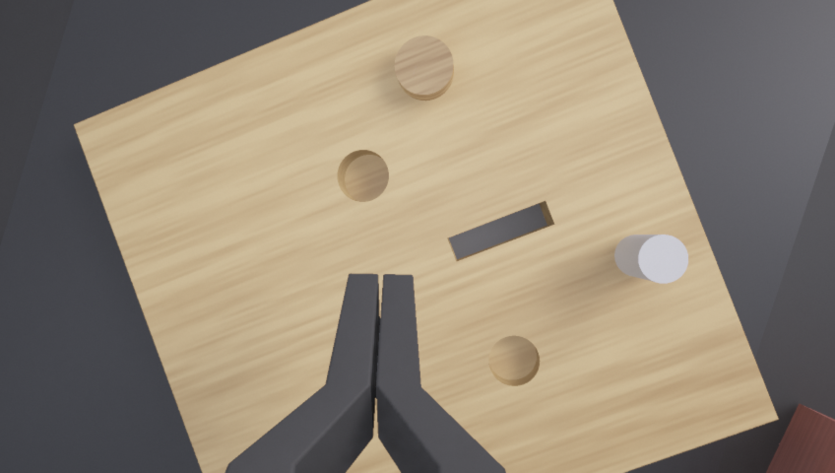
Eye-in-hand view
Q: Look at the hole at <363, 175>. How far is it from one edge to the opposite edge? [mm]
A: 18
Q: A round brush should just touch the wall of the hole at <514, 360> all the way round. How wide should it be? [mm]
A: 17
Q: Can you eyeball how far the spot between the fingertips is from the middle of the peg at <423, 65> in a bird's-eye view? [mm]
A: 74
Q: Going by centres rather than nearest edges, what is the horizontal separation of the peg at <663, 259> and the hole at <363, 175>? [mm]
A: 97
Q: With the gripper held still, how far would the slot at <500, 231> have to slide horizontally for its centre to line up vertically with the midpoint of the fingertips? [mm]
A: 38
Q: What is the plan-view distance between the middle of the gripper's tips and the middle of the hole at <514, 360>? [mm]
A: 46
